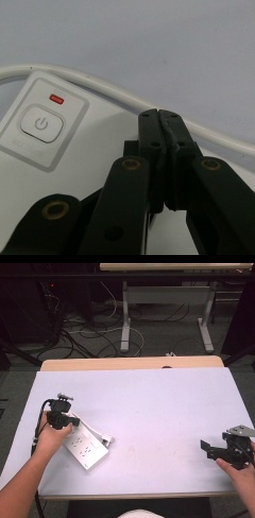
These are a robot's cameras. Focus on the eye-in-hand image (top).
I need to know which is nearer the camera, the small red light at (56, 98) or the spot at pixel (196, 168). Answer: The spot at pixel (196, 168).
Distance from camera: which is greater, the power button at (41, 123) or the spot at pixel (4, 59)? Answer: The spot at pixel (4, 59).
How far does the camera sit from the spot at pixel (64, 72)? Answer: 13.6 centimeters.
